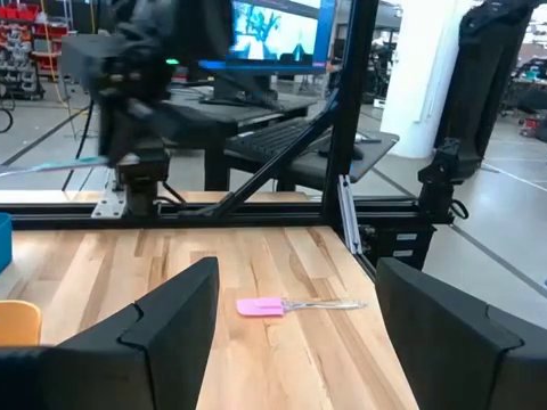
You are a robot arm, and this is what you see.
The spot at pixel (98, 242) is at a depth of 59.8 centimetres.
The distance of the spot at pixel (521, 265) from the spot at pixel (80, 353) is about 273.9 centimetres.
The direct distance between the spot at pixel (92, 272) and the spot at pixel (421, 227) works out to 62.2 centimetres.
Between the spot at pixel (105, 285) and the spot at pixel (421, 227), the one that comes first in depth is the spot at pixel (105, 285).
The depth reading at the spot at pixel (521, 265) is 227.6 centimetres.
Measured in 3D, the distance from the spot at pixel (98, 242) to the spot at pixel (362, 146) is 77.5 centimetres.
